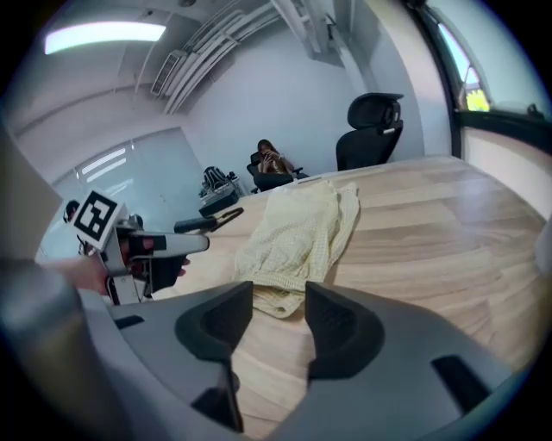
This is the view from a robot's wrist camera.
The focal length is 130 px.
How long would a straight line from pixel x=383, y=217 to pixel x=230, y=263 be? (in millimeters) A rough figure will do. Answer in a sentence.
A string stretched from pixel x=383, y=217 to pixel x=230, y=263 would measure 342 millimetres.

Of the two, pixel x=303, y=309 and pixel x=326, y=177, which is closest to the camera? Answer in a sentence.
Of pixel x=303, y=309 and pixel x=326, y=177, the lower depth value goes to pixel x=303, y=309.

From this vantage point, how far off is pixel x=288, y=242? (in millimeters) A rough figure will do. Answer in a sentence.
Pixel x=288, y=242 has a depth from the camera of 238 millimetres.

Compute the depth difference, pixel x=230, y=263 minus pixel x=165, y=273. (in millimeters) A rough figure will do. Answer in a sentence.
Measured from the camera, pixel x=230, y=263 sits behind pixel x=165, y=273 by 139 millimetres.

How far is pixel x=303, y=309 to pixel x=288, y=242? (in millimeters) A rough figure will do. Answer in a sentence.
Taking depth into account, pixel x=303, y=309 and pixel x=288, y=242 are 118 millimetres apart.

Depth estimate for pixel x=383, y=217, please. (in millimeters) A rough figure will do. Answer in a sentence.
The photo places pixel x=383, y=217 at a depth of 211 millimetres.

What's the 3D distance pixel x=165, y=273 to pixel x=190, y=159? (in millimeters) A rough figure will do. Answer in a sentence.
From pixel x=165, y=273 to pixel x=190, y=159 it is 2832 millimetres.

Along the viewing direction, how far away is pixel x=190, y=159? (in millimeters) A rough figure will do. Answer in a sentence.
The camera is separated from pixel x=190, y=159 by 2183 millimetres.

